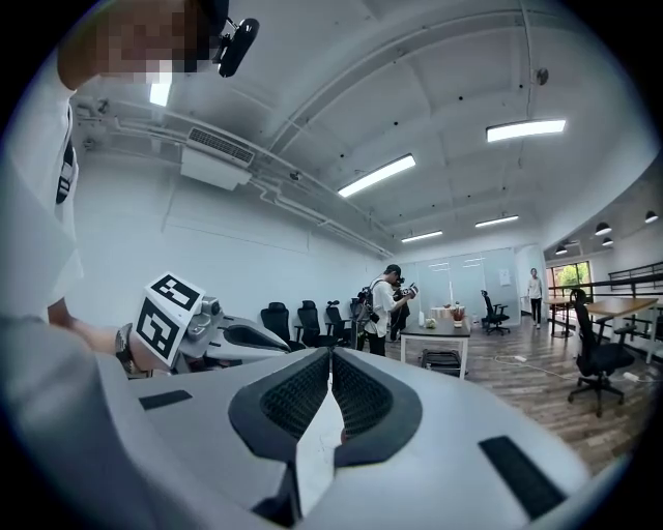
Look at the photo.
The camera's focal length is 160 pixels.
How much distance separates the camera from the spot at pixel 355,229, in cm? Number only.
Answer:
437.7
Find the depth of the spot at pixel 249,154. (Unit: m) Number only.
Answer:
1.608
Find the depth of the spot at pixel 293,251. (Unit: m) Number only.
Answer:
3.034
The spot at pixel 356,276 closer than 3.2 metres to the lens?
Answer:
No
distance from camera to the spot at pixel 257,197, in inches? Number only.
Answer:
102.2
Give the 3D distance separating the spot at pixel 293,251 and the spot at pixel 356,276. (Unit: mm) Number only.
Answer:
2099
